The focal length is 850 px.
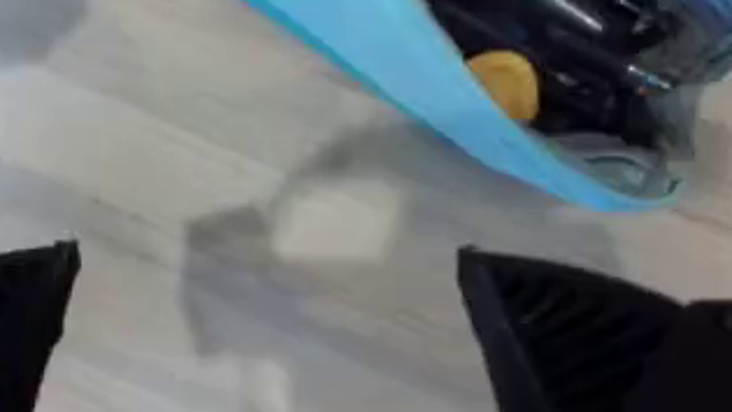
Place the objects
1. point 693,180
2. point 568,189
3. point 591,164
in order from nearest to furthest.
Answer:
point 568,189 → point 591,164 → point 693,180

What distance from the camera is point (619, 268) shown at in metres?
0.391

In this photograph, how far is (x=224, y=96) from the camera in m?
0.389

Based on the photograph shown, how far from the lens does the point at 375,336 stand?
39.4 cm

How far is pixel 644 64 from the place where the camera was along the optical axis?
35.8 centimetres

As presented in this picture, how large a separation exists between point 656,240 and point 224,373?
202mm

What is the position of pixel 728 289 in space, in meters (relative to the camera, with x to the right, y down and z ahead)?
(0.154, 0.036, 0.390)

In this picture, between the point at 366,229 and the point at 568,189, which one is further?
the point at 366,229

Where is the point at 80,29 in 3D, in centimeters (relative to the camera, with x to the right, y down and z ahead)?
(-13.5, -8.4, 38.9)

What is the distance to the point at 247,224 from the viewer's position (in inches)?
15.44

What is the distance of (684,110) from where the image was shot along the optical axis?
1.109 ft

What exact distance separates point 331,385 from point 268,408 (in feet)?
0.103

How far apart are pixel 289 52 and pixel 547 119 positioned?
0.117 meters

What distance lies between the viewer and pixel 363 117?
0.389 meters

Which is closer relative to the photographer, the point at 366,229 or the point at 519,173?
the point at 519,173

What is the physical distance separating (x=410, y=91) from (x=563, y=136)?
0.069 metres

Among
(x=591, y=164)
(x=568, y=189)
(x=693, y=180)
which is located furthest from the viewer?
(x=693, y=180)

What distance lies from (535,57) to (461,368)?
142mm

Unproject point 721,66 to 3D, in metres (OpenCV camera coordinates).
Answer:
(0.131, -0.052, 0.335)

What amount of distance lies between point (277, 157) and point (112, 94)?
84 mm

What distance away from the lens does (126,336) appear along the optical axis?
39.5cm

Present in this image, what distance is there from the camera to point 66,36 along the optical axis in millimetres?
389

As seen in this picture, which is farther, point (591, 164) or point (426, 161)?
point (426, 161)
